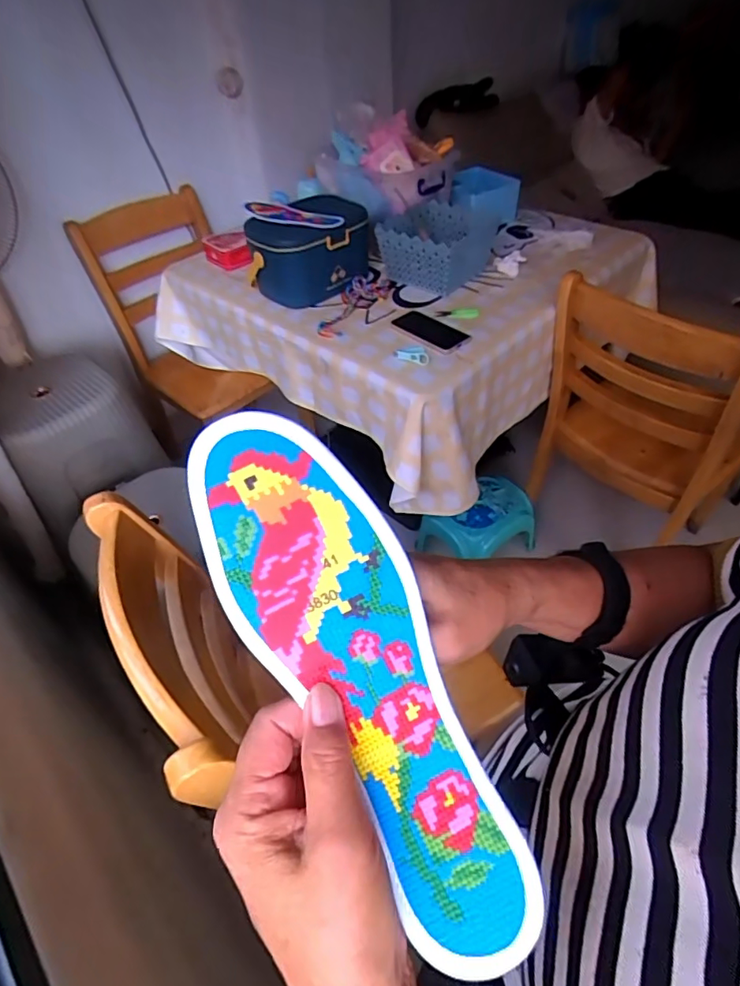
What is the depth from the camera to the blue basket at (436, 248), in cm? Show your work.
Opposite edges: (374, 229), (498, 229)
Real span parallel to the image plane ≈ 31.2 cm
Apparent span = 498 - 374 = 124 px
Focal length ≈ 520 px
Depth = focal length * real span / apparent span = 520 * 31.2 / 124 = 130.8 cm
